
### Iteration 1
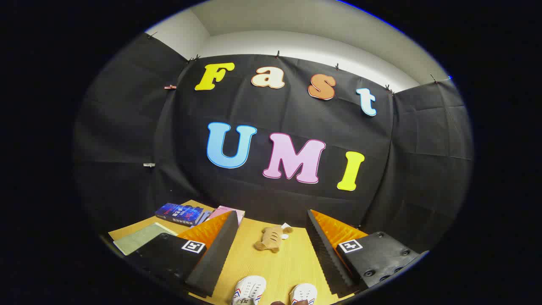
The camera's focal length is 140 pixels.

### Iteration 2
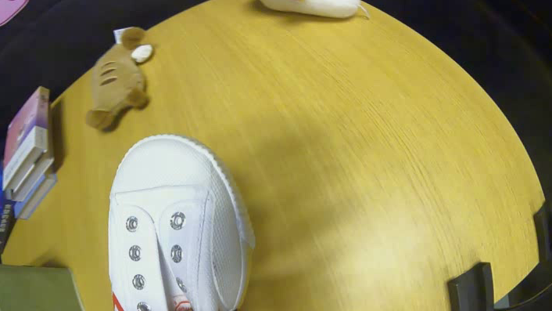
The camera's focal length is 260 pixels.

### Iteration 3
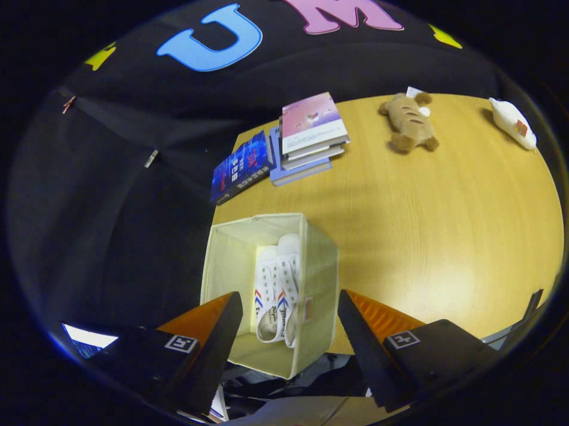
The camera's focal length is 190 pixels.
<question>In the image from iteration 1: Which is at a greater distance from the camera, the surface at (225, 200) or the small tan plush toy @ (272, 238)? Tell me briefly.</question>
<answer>The surface at (225, 200) is further away.</answer>
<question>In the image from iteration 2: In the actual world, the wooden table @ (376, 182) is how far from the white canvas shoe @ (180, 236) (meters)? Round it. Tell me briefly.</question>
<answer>approx 0.21 m</answer>
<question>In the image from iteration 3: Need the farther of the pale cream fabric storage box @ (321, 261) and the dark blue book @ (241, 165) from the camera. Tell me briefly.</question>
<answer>The dark blue book is more distant.</answer>
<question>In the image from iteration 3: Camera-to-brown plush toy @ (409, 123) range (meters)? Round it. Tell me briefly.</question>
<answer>Roughly 0.34 m from the viewpoint.</answer>
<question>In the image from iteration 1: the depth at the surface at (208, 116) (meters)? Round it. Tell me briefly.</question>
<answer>Depth: 0.90 m.</answer>
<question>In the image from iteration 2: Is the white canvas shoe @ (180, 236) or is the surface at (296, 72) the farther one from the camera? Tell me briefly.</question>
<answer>That would be the surface at (296, 72).</answer>
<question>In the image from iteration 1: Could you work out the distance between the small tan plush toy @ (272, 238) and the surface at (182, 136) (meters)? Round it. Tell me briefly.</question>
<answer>1.04 m or so.</answer>
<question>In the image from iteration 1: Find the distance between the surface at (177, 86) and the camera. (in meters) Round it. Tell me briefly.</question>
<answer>About 0.89 m from the camera.</answer>
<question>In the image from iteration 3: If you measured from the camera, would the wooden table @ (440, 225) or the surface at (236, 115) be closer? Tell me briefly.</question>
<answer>It's the wooden table @ (440, 225).</answer>
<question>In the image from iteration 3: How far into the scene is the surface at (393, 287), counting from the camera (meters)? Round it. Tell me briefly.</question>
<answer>That's 0.30 m.</answer>
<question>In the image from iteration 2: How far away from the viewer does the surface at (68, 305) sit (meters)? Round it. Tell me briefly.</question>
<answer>Looks like 0.24 m.</answer>
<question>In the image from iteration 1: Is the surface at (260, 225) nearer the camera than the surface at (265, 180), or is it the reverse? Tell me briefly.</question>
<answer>It's the surface at (260, 225).</answer>
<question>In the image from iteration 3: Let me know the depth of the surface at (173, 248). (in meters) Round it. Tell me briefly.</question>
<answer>0.87 m or so.</answer>
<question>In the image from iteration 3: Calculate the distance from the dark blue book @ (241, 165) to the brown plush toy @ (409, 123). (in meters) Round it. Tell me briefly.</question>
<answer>The distance is about 0.50 m.</answer>
